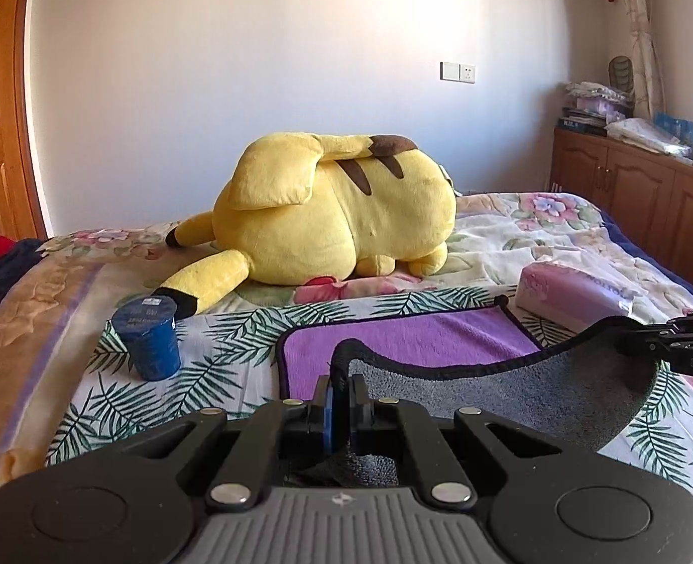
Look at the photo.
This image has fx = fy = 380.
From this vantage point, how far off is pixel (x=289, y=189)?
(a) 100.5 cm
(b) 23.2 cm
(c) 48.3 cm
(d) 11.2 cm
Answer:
c
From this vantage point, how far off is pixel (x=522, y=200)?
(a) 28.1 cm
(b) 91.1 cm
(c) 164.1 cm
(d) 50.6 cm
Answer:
b
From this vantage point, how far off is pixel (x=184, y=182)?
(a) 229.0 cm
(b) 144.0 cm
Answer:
b
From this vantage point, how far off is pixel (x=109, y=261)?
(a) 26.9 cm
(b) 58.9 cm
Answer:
b
